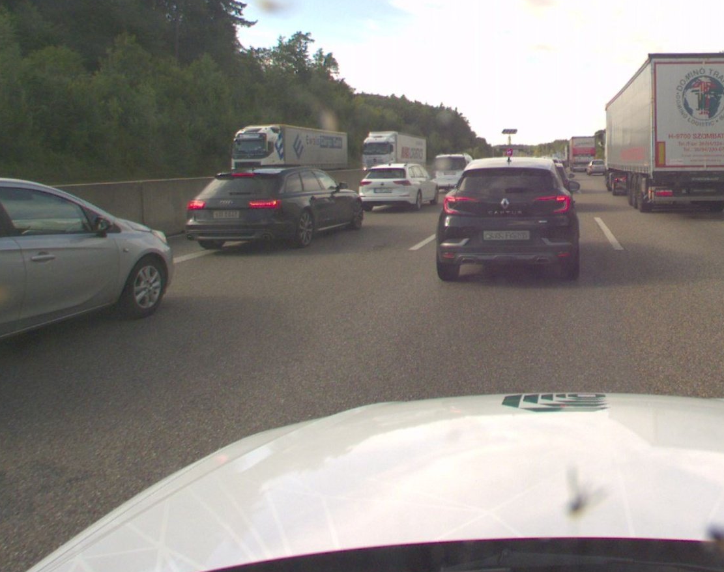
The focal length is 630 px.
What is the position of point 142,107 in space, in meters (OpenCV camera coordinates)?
(-17.08, -14.65, 56.91)

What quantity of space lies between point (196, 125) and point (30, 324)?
54.1 metres

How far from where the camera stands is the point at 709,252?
9.02 m

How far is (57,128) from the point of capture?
150ft

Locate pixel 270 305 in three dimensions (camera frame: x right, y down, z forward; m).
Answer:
(-0.86, 0.16, 7.37)

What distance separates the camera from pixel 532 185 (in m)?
7.52

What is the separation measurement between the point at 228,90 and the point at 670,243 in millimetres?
65728

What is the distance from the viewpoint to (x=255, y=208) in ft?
37.1

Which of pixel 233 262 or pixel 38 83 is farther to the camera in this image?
pixel 38 83

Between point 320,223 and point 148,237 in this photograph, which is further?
point 320,223

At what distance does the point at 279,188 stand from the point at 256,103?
62500mm

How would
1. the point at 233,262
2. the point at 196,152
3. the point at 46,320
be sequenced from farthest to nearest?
the point at 196,152 → the point at 233,262 → the point at 46,320

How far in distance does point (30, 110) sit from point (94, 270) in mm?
40010

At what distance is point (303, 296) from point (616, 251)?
4.91 metres

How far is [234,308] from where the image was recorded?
24.4 ft

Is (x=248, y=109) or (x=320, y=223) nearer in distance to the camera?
(x=320, y=223)

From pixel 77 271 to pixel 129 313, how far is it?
3.33 ft

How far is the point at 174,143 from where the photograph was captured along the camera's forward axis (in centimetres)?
5386

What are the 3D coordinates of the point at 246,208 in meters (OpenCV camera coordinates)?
(-1.78, -1.31, 11.43)

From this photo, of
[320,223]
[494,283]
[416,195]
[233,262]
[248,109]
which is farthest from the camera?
[248,109]

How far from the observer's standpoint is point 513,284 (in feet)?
24.9

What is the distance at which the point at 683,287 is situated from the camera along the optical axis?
6.78m

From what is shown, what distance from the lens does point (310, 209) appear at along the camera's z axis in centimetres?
1142
